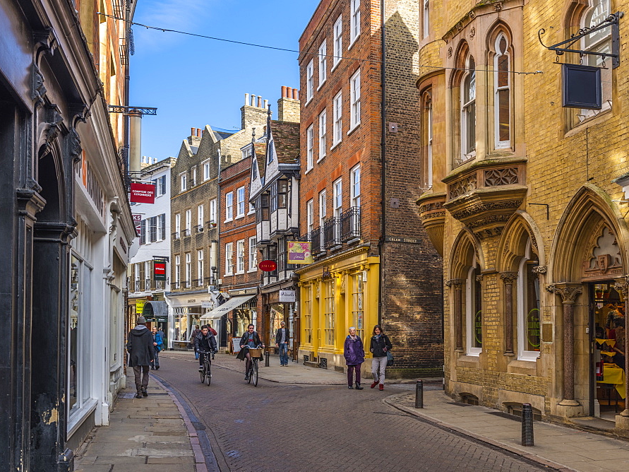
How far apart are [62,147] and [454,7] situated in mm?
11684

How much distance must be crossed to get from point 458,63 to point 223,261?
32.7 meters

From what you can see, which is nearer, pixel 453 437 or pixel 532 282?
pixel 453 437

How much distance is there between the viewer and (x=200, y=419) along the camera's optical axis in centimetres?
1407

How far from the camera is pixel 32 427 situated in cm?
737

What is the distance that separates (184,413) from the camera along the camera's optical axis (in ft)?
48.4

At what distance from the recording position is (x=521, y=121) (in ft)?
46.2

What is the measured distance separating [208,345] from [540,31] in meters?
12.7

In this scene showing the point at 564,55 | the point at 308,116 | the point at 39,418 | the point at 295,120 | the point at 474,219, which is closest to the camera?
the point at 39,418

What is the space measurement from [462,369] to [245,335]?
24.1ft

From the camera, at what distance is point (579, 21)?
12608mm

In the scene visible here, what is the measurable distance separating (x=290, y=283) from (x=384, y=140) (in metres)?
12.1

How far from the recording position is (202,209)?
50.6 meters

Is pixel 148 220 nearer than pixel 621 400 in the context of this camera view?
No

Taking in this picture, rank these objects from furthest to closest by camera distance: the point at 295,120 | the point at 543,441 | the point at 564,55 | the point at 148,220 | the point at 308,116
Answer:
1. the point at 148,220
2. the point at 295,120
3. the point at 308,116
4. the point at 564,55
5. the point at 543,441

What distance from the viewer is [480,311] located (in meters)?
16.6

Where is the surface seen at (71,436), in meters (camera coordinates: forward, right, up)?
(9.46, -3.07, -2.53)

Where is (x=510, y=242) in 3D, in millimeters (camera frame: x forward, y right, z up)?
(14435, 3812, -130)

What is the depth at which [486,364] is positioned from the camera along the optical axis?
15437 mm

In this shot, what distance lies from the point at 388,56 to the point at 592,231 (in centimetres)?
1428

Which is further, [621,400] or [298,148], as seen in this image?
[298,148]

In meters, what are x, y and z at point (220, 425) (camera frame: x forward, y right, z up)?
(13.27, -1.67, -3.36)

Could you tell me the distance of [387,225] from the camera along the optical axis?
80.0 ft
